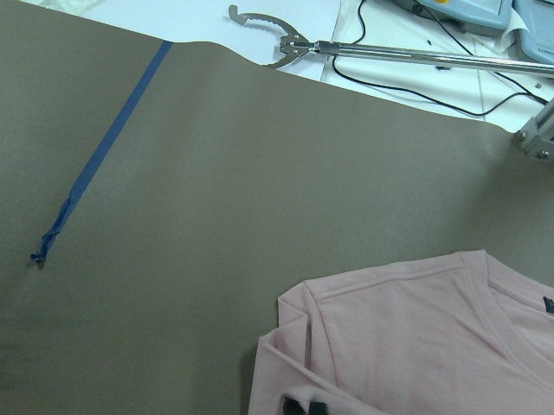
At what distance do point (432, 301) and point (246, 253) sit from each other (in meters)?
0.142

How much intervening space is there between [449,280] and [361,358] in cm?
9.8

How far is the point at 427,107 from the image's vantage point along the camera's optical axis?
0.582 metres

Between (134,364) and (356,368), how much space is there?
139 millimetres

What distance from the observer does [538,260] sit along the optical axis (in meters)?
0.333

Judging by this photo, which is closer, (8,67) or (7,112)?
(7,112)

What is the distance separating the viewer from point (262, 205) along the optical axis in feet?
1.046

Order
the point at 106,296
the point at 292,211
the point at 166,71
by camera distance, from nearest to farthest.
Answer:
the point at 106,296 < the point at 292,211 < the point at 166,71

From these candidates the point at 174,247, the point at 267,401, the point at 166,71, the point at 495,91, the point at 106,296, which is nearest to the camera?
the point at 267,401

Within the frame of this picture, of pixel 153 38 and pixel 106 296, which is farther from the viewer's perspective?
pixel 153 38

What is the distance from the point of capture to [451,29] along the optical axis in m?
0.695

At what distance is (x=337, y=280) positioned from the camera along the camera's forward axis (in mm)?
294

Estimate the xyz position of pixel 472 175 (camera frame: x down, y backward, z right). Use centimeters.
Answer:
(-3.2, -37.3, 18.1)

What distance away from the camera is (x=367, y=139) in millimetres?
376

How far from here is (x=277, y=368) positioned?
0.238 meters

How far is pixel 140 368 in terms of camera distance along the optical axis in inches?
9.53

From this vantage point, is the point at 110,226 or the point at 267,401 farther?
the point at 110,226

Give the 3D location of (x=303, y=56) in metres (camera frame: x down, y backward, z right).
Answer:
(-0.219, -0.575, 0.037)

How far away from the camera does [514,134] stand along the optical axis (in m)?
0.411

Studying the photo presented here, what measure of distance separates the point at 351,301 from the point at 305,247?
0.169 ft

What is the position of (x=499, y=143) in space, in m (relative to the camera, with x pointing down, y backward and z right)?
(-0.066, -0.402, 0.223)

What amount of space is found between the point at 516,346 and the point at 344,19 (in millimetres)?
562

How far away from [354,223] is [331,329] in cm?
9.1
